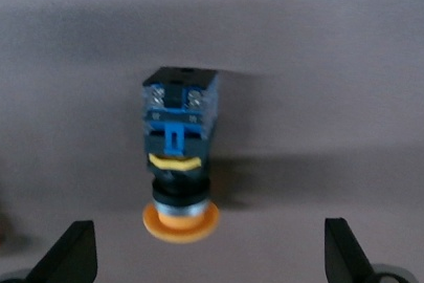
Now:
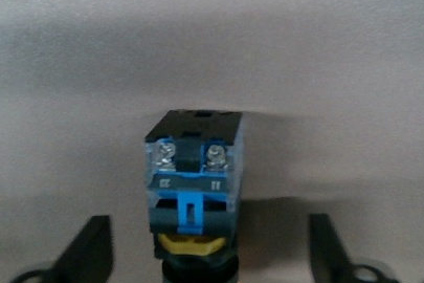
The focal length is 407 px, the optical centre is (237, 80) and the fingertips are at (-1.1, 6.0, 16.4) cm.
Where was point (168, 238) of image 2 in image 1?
[157, 157]
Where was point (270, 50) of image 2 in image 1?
[241, 23]
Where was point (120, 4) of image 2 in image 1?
out of view
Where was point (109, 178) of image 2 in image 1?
[113, 118]
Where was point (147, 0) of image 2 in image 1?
out of view
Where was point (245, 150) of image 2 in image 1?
[220, 100]
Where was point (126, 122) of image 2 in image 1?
[127, 74]
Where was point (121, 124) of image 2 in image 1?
[124, 76]
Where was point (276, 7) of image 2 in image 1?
out of view
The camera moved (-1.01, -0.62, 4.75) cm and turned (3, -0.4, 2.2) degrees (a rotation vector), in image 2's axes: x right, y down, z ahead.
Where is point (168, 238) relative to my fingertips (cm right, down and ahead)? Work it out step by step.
Same point in image 1: (157, 157)
Lens distortion: small
Corrected for the turn = (157, 157) rotated by (-3, 0.4, -2.2) degrees = (162, 182)
Shift in y = 182 - 238 = -56 px
Pixels from centre = 182 - 80 = 102 px
Depth = (focal length · move down - pixels from centre · move ahead) / shift = (407 · (-0.62) - 102 · 4.75) / (-56) = (-252.34 - 484.5) / (-56) = -736.84 / (-56) = 13.2 cm
Right of the camera = (x - centre x) · depth / focal length = (168 - 237) · 13.2 / 407 = -2.2 cm
Down from the camera = (y - centre y) · depth / focal length = (238 - 80) · 13.2 / 407 = 5.1 cm
Offset = (right, down, depth) - fingertips = (-2.2, 5.1, 13.2) - (-1.1, 6.0, 16.4) = (-1.1, -0.9, -3.2) cm
Is that point where the fingertips would close? maybe
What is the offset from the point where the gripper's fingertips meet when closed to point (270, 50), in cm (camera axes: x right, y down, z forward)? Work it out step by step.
Same point in image 1: (241, 23)
Lens distortion: small
Corrected for the turn = (241, 23) rotated by (-3, 0.4, -2.2) degrees = (242, 44)
Shift in x = 242 - 270 = -28 px
Pixels from centre = 242 - 237 = 5 px
Depth = (focal length · move right - pixels from centre · move ahead) / shift = (407 · (-1.01) - 5 · 4.75) / (-28) = (-411.07 - 23.75) / (-28) = -434.82 / (-28) = 15.5 cm
Right of the camera = (x - centre x) · depth / focal length = (270 - 237) · 15.5 / 407 = 1.3 cm
Down from the camera = (y - centre y) · depth / focal length = (50 - 80) · 15.5 / 407 = -1.1 cm
Offset = (right, down, depth) - fingertips = (1.3, -1.1, 15.5) - (-1.1, 6.0, 16.4) = (2.4, -7.1, -0.9) cm
Is that point where the fingertips would close? no
